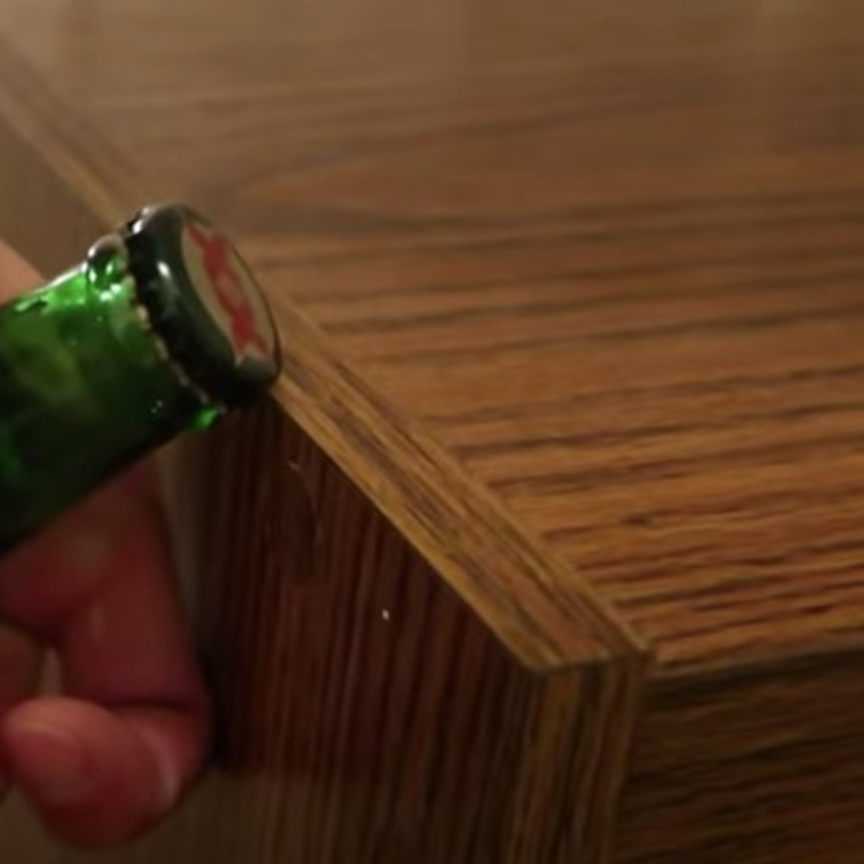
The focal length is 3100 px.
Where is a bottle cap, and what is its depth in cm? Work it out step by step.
Pixel: (204, 302)
Edges: (146, 208), (259, 393)
Span in pixels = sqrt((259 - 146)**2 + (393 - 208)**2) = 217 px
Actual span ~ 3.1 cm
Depth = focal length * actual span / span in pixels = 3100 * 3.1 / 217 = 44.3 cm
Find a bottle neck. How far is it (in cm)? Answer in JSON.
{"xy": [60, 403], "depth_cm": 45.9}
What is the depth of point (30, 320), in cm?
46.2
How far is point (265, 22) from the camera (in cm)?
62.4
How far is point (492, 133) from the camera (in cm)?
56.3
